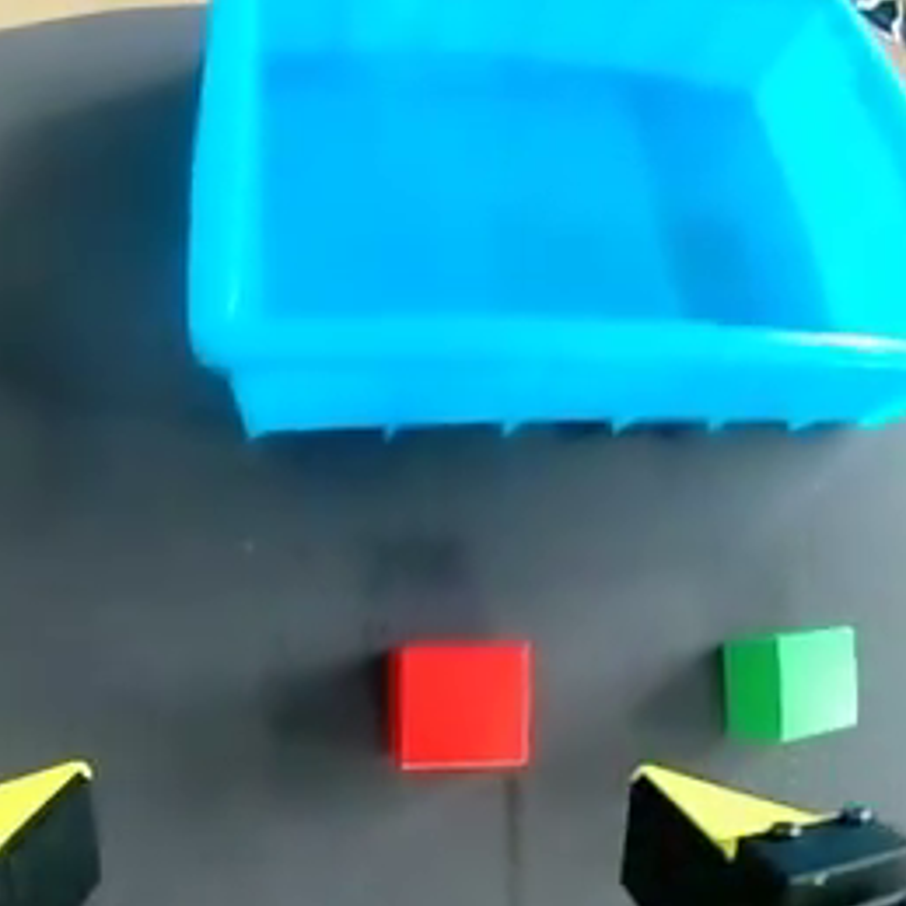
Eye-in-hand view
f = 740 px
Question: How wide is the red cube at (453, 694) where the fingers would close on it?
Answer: 3.3 centimetres.

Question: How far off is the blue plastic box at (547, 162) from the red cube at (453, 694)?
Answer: 17.7 centimetres.

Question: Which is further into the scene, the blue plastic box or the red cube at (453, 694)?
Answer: The blue plastic box.

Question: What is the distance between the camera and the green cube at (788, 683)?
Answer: 16.8 centimetres.

